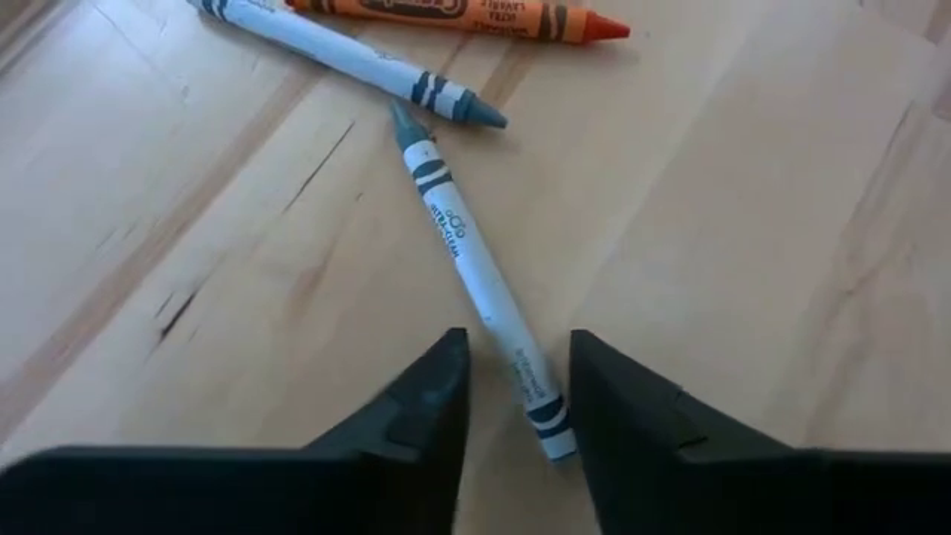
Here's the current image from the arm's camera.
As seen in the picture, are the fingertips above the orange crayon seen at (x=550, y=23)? no
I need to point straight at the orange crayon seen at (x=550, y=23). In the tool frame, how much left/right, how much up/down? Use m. right 0.006, then up 0.071
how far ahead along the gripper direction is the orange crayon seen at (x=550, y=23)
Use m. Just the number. 0.022
